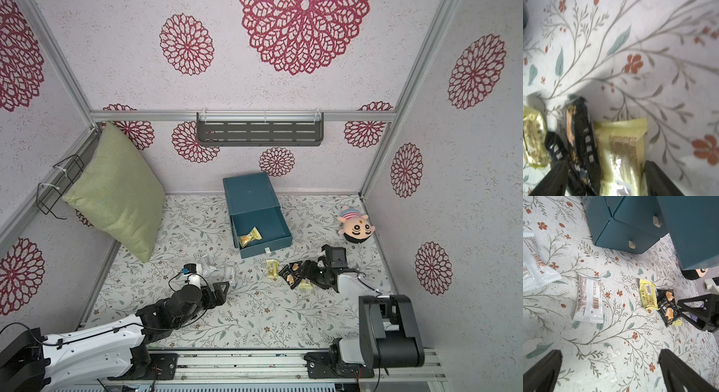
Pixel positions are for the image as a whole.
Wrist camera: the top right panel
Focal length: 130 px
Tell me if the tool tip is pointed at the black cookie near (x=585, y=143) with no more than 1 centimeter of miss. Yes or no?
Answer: No.
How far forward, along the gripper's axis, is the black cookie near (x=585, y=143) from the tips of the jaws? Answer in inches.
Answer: Approximately 0.4 inches.
